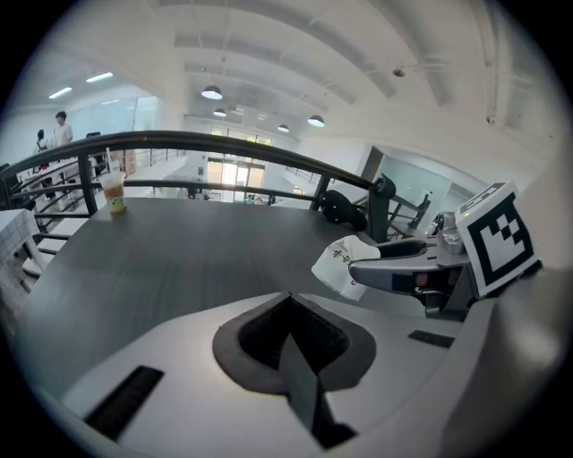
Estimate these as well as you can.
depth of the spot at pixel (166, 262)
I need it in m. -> It's roughly 0.226 metres from the lens.
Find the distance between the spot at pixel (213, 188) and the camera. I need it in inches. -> Its depth is about 24.0 inches.
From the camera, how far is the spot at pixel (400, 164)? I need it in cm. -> The spot at pixel (400, 164) sits about 404.9 centimetres away.
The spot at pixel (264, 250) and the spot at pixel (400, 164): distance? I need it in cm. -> About 618.9 centimetres apart.
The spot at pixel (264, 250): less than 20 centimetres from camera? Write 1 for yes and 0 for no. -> 0
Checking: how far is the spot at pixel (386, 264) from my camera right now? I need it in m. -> Its depth is about 0.114 metres.
